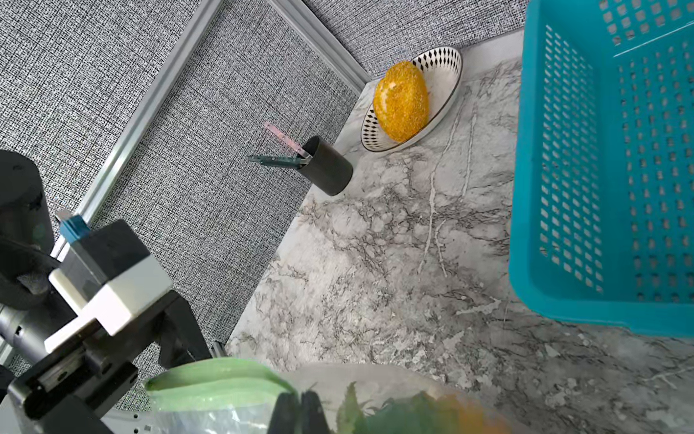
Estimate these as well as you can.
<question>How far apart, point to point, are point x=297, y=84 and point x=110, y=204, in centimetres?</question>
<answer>approx. 51.0cm</answer>
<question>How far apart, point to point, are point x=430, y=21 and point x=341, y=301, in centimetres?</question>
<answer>approx. 50.5cm</answer>
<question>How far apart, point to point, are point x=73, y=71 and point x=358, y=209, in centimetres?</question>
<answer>approx. 60.3cm</answer>
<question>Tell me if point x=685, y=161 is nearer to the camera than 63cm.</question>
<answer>yes</answer>
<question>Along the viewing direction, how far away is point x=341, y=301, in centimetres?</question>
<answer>approx. 53.9cm</answer>
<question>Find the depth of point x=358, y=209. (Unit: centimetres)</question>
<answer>approx. 63.1cm</answer>
